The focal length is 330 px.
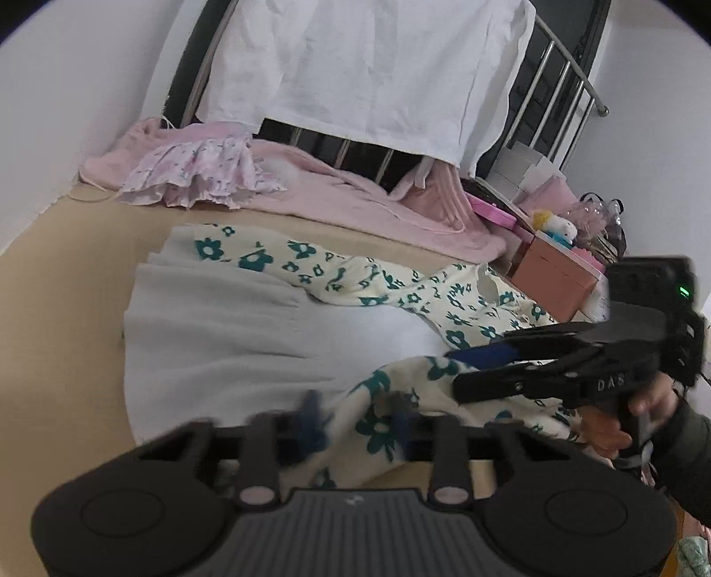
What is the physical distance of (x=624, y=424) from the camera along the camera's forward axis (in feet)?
0.561

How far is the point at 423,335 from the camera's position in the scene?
0.990 feet

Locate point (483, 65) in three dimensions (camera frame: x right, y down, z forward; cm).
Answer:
(36.2, -72.7, 67.7)

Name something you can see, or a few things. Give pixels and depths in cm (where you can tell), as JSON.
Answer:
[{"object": "dress", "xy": [275, 320], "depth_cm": 22.4}, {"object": "tan bed", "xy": [61, 311]}]

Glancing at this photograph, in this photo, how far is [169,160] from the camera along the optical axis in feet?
1.069

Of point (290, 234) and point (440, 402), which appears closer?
point (440, 402)

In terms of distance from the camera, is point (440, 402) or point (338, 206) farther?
point (338, 206)

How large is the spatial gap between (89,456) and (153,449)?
77 millimetres

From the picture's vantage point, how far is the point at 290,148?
665 millimetres

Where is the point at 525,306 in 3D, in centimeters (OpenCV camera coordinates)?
(27.4, -2.4, 48.7)

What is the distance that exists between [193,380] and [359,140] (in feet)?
2.412

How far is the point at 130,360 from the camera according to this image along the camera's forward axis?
14.7cm

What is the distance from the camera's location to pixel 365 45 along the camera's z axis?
1.866 ft

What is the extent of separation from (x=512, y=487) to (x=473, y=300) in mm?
425

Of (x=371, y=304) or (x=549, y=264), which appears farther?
(x=549, y=264)

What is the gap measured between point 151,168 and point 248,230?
0.600 feet

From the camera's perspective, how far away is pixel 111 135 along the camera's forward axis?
40.2 centimetres

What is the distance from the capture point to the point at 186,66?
0.534 metres
